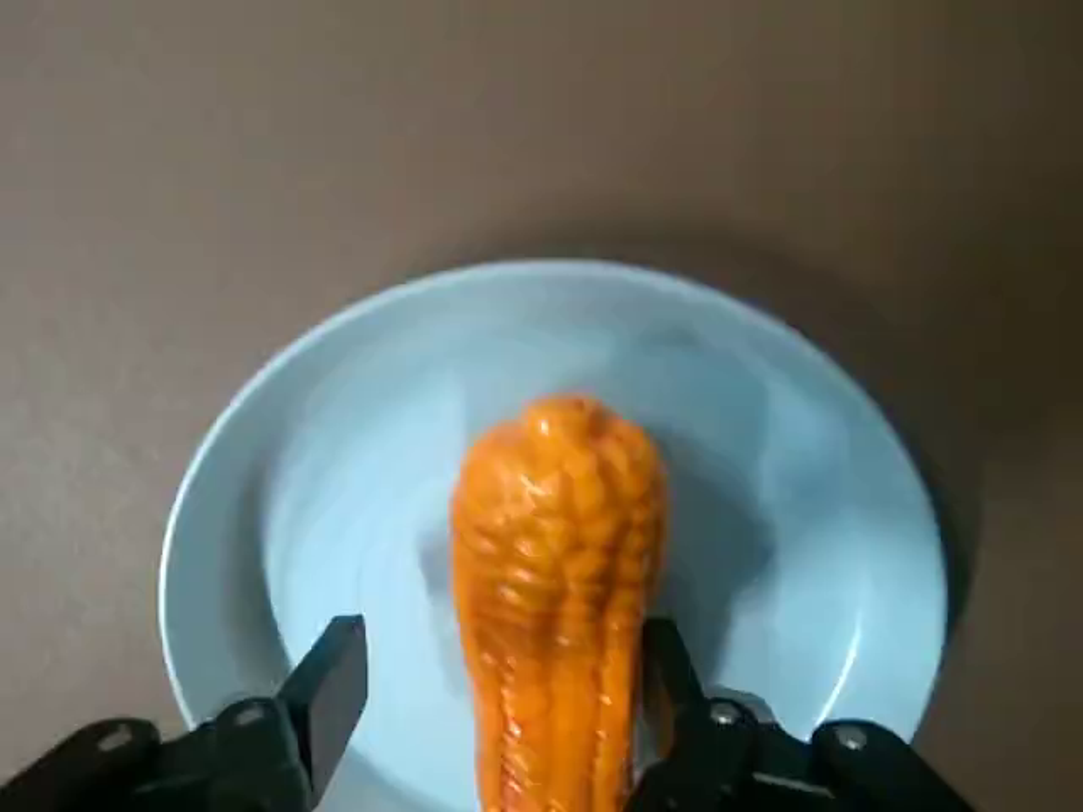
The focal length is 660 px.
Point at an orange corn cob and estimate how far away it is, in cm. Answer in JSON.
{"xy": [555, 559], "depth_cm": 11.5}
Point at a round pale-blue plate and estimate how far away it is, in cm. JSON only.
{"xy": [324, 510], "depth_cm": 16.5}
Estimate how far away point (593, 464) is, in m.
0.114
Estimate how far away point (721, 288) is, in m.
0.150
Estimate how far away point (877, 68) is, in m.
0.136
